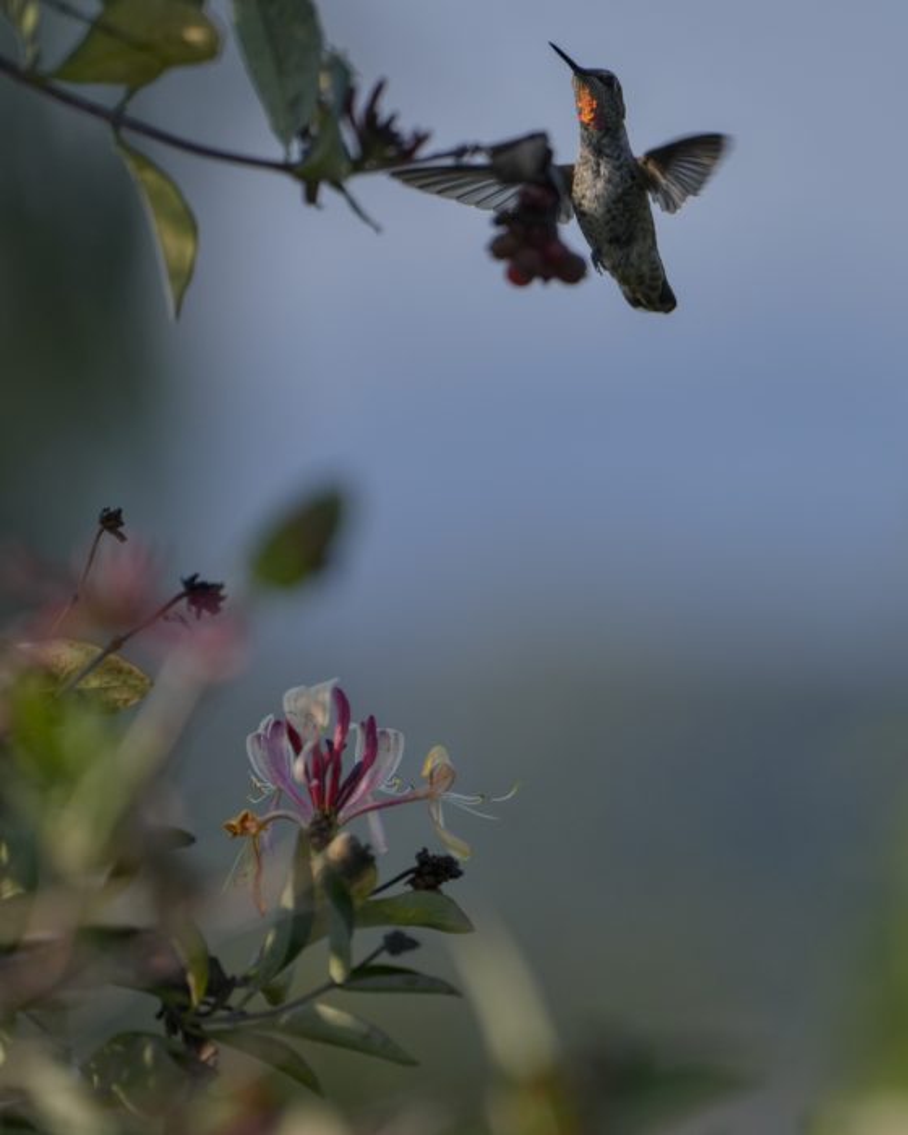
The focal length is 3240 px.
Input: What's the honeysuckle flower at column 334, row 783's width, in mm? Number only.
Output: 73
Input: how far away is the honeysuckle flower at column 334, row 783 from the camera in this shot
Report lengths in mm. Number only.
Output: 888
